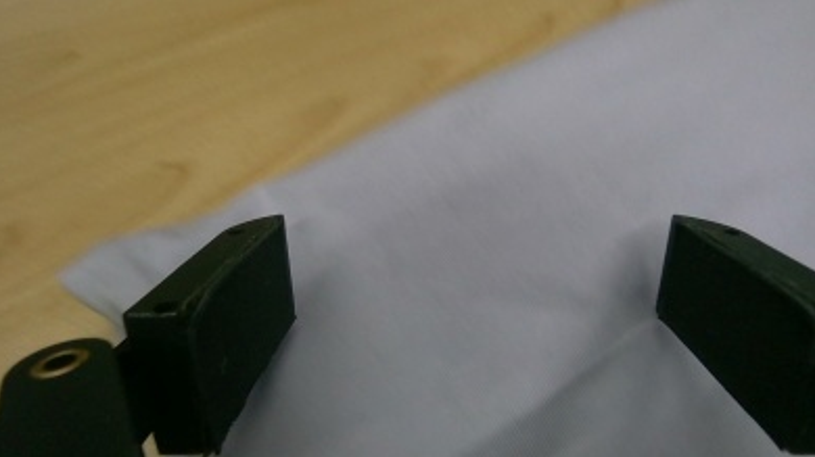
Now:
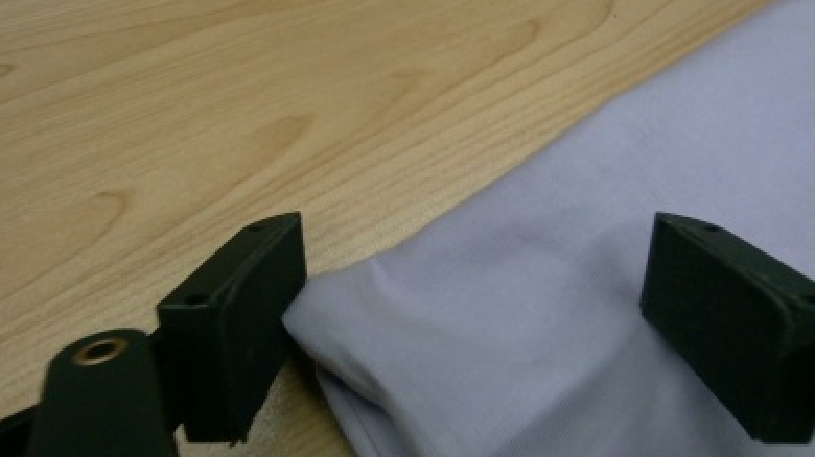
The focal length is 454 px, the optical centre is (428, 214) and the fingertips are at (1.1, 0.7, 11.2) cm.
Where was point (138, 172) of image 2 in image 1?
[195, 145]
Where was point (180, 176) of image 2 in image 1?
[232, 149]
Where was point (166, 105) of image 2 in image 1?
[216, 87]
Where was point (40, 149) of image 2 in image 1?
[107, 125]
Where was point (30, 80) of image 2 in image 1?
[92, 64]
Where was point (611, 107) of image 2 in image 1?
[628, 98]
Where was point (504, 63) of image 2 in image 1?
[520, 49]
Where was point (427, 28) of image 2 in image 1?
[450, 20]
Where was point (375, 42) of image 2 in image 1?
[403, 33]
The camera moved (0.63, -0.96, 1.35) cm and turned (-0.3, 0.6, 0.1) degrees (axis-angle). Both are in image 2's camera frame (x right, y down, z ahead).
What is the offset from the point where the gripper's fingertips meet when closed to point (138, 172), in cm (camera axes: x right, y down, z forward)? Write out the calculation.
In image 1: (195, 145)
Lens distortion: small
Without the rotation = (195, 145) rotated by (0.3, -0.6, -0.1) degrees = (189, 143)
Shift in x = 189 − 138 = 51 px
Pixels from centre = 189 − 428 = -239 px
Depth = (focal length × move right − pixels from centre × move ahead) / shift = (454 × 0.63 − (-239) × 1.35) / 51 = (286.02 − (-322.65)) / 51 = 608.67 / 51 = 11.9 cm
Right of the camera = (x − centre x) × depth / focal length = (138 − 428) × 11.9 / 454 = -7.6 cm
Down from the camera = (y − centre y) × depth / focal length = (172 − 214) × 11.9 / 454 = -1.1 cm
From the fingertips = (right, down, depth) − fingertips = (-7.6, -1.1, 11.9) − (1.1, 0.7, 11.2) = (-8.7, -1.8, 0.7) cm
Between the fingers? no
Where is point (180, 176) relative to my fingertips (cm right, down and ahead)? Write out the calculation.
In image 1: (232, 149)
Lens distortion: small
Without the rotation = (232, 149) rotated by (0.3, -0.6, -0.1) degrees = (226, 147)
Shift in x = 226 − 180 = 46 px
Pixels from centre = 226 − 428 = -202 px
Depth = (focal length × move right − pixels from centre × move ahead) / shift = (454 × 0.63 − (-202) × 1.35) / 46 = (286.02 − (-272.7)) / 46 = 558.72 / 46 = 12.1 cm
Right of the camera = (x − centre x) × depth / focal length = (180 − 428) × 12.1 / 454 = -6.6 cm
Down from the camera = (y − centre y) × depth / focal length = (176 − 214) × 12.1 / 454 = -1.0 cm
From the fingertips = (right, down, depth) − fingertips = (-6.6, -1.0, 12.1) − (1.1, 0.7, 11.2) = (-7.7, -1.7, 0.9) cm
Between the fingers? no
